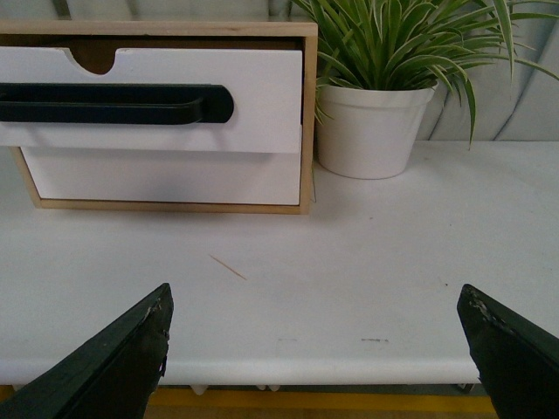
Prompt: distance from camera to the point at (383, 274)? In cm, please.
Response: 33.7 centimeters

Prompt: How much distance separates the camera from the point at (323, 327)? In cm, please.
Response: 28.1 centimeters

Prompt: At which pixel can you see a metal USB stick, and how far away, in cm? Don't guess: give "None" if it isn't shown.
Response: None

